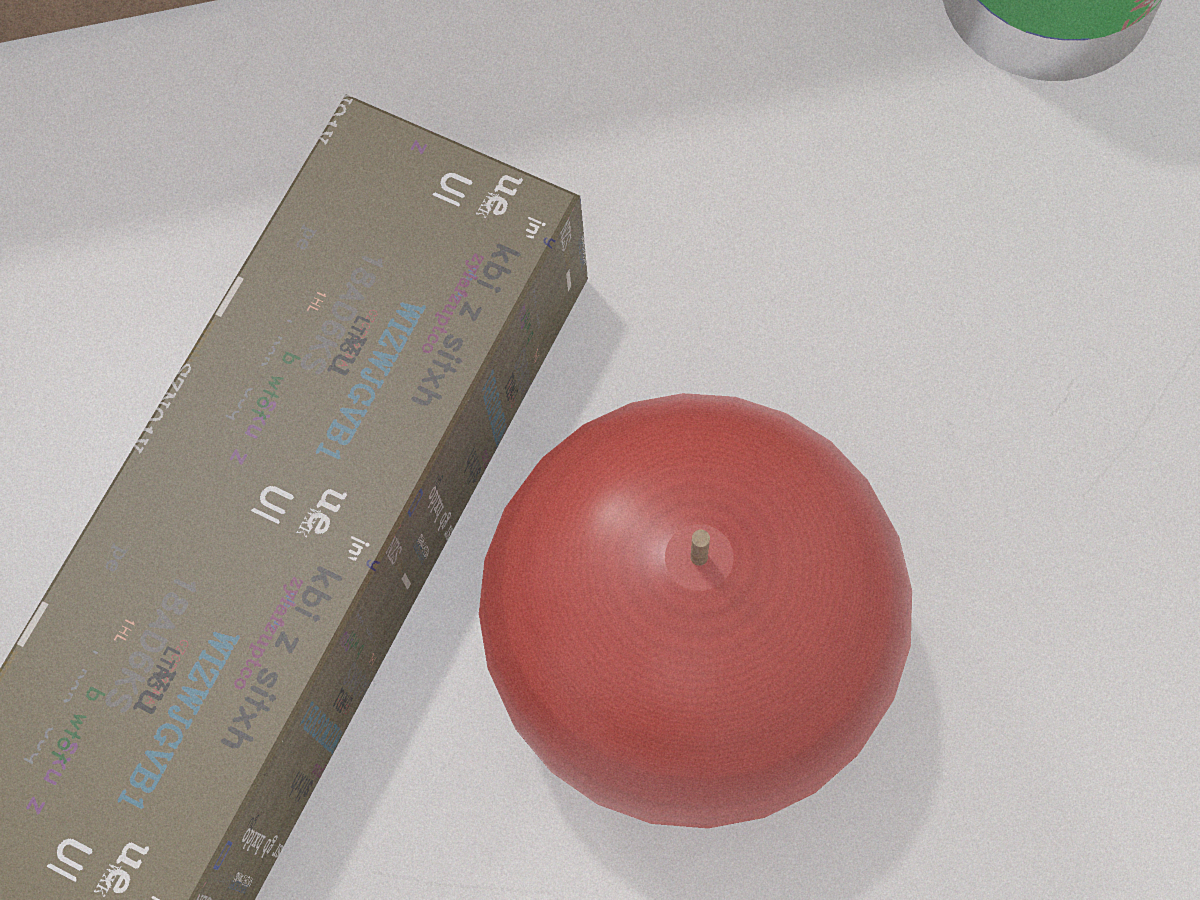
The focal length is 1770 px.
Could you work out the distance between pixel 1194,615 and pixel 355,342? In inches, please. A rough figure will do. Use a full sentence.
In the real scene, pixel 1194,615 and pixel 355,342 are separated by 6 in, point to point.
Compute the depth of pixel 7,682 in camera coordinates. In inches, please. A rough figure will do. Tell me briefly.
Pixel 7,682 lies at roughly 11 in from the camera.
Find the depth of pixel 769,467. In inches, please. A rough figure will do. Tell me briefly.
The depth of pixel 769,467 is 10 in.
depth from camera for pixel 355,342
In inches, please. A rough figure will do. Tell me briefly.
The camera depth at pixel 355,342 is 12 in.
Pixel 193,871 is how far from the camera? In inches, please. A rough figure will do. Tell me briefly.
The camera sees pixel 193,871 at a depth of 11 in.
